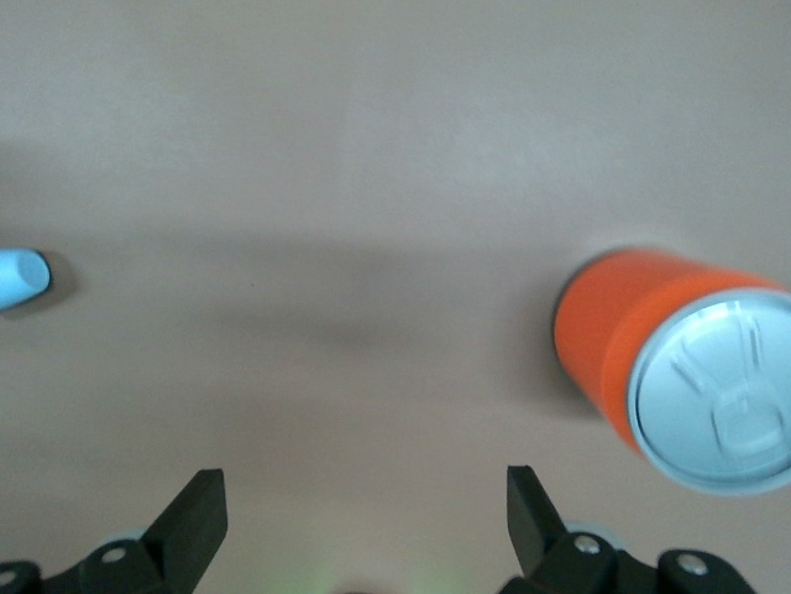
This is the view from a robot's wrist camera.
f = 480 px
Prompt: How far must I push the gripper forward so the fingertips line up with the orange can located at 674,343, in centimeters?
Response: 19.5 cm

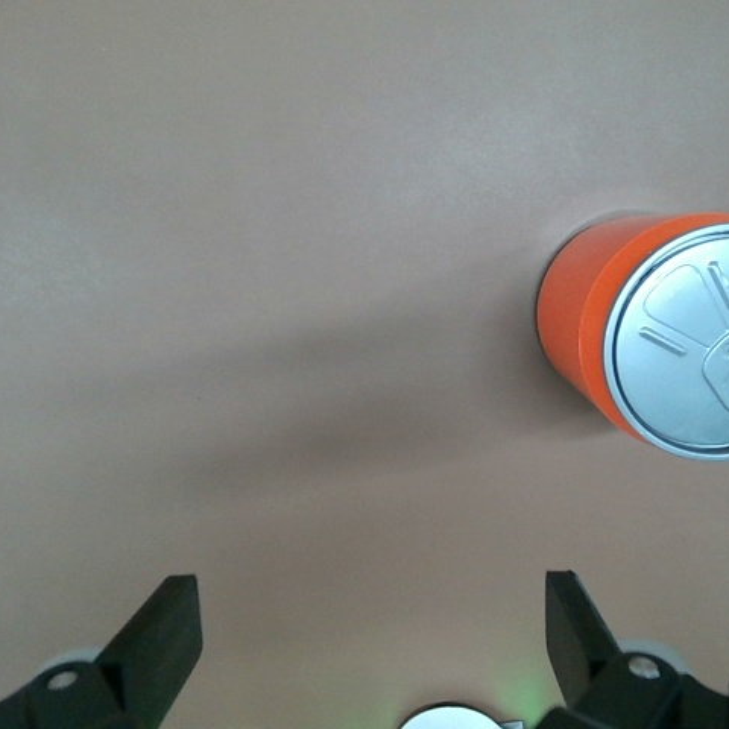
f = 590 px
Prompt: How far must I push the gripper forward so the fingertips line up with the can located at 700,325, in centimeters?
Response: 23.7 cm

